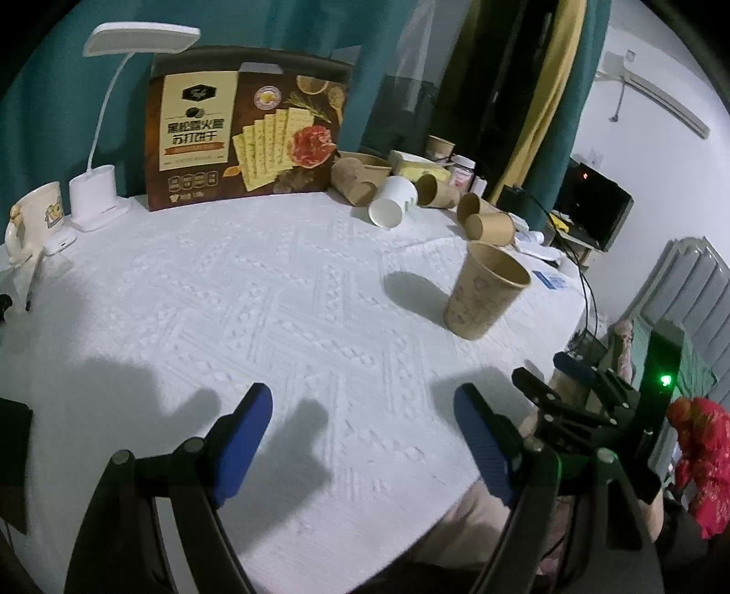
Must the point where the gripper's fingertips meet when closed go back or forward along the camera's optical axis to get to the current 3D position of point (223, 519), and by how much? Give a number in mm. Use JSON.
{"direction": "back", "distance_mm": 19}

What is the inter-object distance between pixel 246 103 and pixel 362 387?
0.409 m

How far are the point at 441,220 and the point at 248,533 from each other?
0.556 metres

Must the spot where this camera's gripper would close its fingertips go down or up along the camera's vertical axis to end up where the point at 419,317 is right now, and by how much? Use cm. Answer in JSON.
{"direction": "up", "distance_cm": 2.9}

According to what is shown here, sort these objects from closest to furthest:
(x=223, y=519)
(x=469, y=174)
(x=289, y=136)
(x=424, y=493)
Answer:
(x=223, y=519) → (x=424, y=493) → (x=289, y=136) → (x=469, y=174)

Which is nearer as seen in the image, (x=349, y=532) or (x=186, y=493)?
(x=186, y=493)

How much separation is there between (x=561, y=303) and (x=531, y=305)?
10.6 centimetres

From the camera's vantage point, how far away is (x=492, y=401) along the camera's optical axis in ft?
0.735

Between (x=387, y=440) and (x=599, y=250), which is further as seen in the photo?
(x=599, y=250)

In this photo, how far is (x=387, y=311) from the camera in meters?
0.280

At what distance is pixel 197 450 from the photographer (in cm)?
6.7

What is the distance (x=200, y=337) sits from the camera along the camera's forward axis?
198 millimetres

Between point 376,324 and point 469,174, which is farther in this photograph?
point 469,174

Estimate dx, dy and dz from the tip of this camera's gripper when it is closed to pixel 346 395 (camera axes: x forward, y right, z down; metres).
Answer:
(0.068, -0.011, 0.026)

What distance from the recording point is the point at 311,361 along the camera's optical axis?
0.699ft

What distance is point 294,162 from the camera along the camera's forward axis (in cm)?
41.9

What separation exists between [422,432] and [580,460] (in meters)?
0.136

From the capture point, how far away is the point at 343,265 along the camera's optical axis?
0.321 metres

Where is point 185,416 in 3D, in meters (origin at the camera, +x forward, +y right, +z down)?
(0.149, -0.116, 0.069)

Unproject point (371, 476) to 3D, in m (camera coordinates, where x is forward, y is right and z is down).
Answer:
(0.156, 0.006, 0.104)

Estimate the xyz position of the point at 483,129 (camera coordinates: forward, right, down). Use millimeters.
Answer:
(935, 525, -779)

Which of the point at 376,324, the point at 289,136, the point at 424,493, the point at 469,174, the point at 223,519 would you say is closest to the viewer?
the point at 223,519

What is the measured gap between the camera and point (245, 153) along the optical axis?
1.178ft

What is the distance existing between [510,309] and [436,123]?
1150 mm

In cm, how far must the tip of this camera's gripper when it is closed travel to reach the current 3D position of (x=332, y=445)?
6.6

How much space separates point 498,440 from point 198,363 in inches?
7.73

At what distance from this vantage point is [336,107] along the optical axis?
38.5 cm
